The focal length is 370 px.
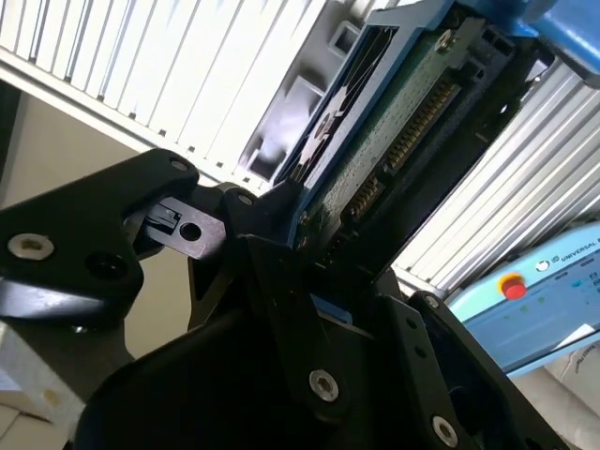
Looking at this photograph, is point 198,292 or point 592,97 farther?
point 592,97

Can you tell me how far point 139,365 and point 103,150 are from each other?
4.933ft

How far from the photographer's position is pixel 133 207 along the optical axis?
0.087 m

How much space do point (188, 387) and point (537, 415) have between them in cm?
8.4

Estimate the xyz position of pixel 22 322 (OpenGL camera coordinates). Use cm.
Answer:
(-4.7, -1.7, -6.2)

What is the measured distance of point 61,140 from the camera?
4.435 ft

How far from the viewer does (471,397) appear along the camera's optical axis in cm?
9.7

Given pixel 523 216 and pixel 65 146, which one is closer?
pixel 523 216

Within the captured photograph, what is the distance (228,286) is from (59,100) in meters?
0.489

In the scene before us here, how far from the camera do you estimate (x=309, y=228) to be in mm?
124

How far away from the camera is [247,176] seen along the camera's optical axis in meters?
0.505

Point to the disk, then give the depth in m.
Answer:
(394, 131), 0.101 m

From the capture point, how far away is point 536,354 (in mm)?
614

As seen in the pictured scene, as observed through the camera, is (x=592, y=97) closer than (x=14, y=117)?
Yes

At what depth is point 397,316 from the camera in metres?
0.098

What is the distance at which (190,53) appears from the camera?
42.8 cm

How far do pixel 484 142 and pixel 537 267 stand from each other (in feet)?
1.696

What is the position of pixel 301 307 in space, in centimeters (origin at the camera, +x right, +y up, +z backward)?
(0.1, -1.9, -8.3)
